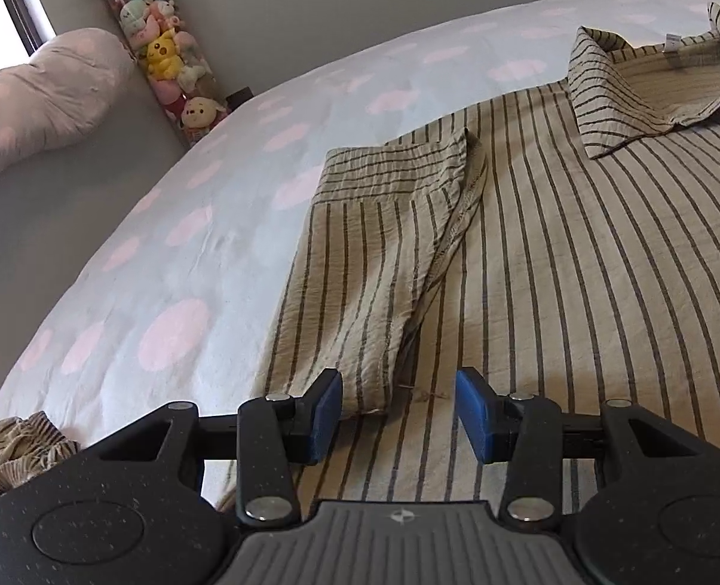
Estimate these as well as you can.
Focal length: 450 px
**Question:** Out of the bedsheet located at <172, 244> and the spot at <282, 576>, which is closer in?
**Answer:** It's the spot at <282, 576>.

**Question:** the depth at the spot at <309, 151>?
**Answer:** Depth: 44.9cm.

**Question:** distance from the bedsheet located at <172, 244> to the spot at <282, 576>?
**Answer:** approx 43.1cm

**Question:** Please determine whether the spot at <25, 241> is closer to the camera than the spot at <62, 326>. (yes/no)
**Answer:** no

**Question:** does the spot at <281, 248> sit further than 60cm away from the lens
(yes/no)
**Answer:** no

